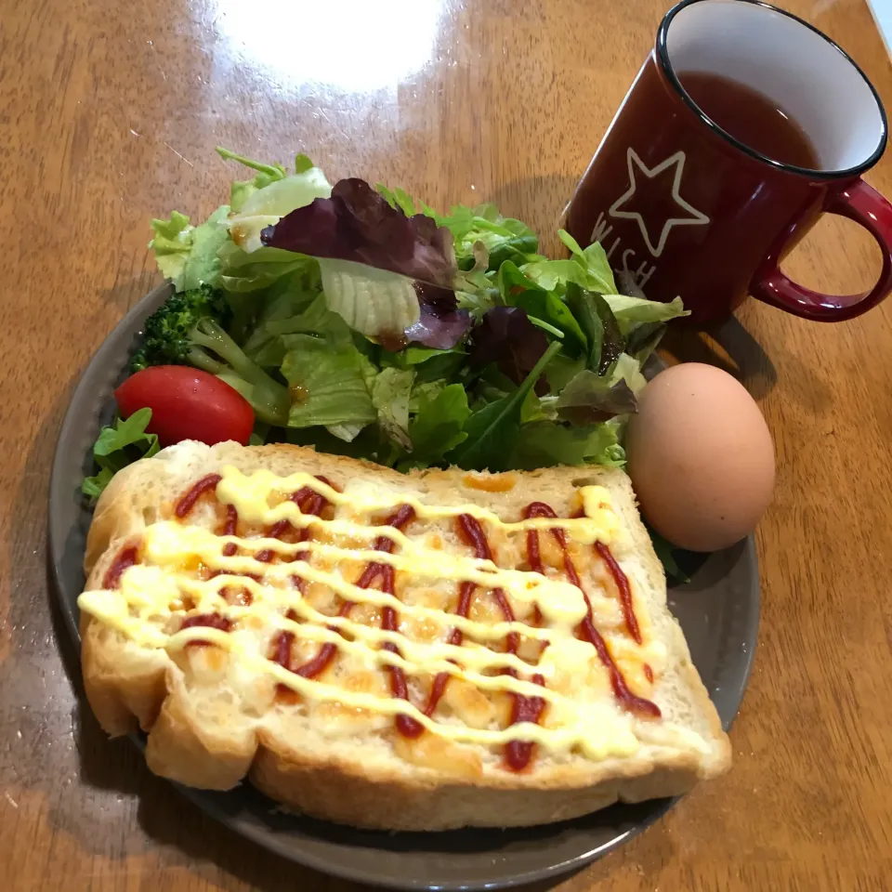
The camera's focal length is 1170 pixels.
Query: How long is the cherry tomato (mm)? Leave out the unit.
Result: 38
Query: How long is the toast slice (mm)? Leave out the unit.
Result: 156
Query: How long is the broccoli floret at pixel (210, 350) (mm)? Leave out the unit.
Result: 47
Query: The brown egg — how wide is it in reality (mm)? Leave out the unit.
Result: 41
